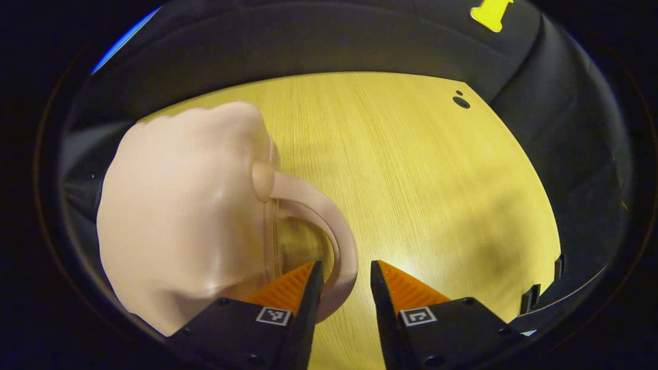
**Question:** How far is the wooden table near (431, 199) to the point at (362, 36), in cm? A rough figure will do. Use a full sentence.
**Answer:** Between the wooden table near (431, 199) and the point at (362, 36), the distance is 39 centimeters.

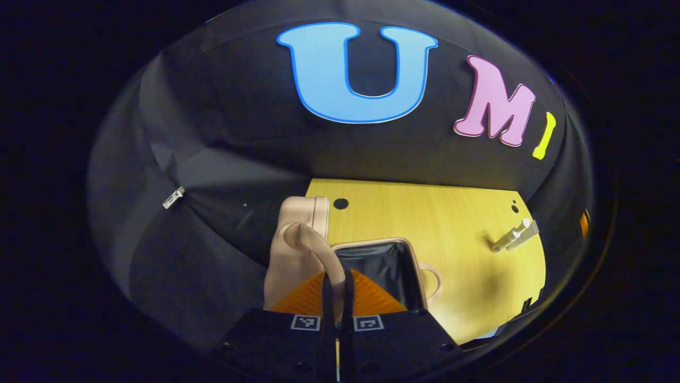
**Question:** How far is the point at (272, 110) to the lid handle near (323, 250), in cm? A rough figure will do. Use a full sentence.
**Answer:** Between the point at (272, 110) and the lid handle near (323, 250), the distance is 41 centimeters.

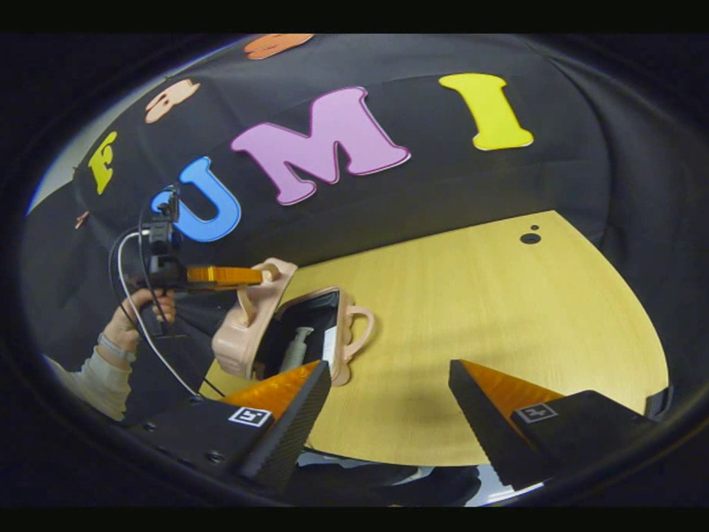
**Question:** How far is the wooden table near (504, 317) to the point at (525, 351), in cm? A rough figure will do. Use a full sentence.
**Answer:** Between the wooden table near (504, 317) and the point at (525, 351), the distance is 9 centimeters.

